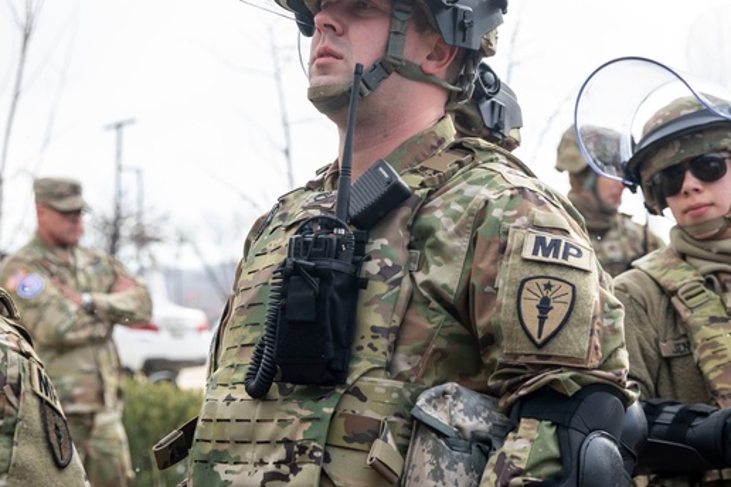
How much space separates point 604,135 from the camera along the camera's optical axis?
4.75 m

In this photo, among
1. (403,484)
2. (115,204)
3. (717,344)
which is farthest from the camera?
(115,204)

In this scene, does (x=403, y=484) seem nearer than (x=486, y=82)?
Yes

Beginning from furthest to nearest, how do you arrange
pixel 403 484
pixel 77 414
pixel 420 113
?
pixel 77 414
pixel 420 113
pixel 403 484

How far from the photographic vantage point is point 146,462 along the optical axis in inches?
486

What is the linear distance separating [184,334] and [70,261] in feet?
62.0

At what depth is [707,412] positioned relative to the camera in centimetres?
419

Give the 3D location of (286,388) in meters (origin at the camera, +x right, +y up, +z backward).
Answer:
(-0.17, -0.31, -3.04)

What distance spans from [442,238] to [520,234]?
0.59 ft

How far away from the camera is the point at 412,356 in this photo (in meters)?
3.02

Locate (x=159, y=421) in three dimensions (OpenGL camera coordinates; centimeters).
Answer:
(-181, -156, -1260)

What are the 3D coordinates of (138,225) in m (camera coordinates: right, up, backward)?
(-4.90, 0.38, -31.00)

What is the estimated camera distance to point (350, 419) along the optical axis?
296cm

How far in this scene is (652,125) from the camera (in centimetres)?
464

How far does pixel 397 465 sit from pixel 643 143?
210cm

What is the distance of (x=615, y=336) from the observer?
301 cm

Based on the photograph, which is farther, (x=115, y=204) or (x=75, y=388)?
(x=115, y=204)

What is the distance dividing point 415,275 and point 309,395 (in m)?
0.34

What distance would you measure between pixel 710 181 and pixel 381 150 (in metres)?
1.62

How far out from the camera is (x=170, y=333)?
2848 centimetres

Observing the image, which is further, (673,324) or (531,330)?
(673,324)

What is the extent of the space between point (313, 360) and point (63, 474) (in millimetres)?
579

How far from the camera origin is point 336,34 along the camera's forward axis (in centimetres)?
331
